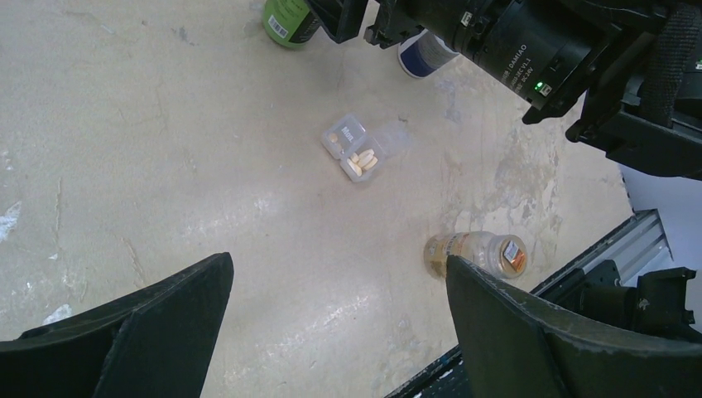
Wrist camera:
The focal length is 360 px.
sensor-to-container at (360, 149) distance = 36 centimeters
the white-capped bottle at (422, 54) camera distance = 38 centimeters
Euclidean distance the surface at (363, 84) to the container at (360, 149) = 8 centimeters
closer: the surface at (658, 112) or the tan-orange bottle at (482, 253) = The surface at (658, 112)
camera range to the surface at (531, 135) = 51 centimeters
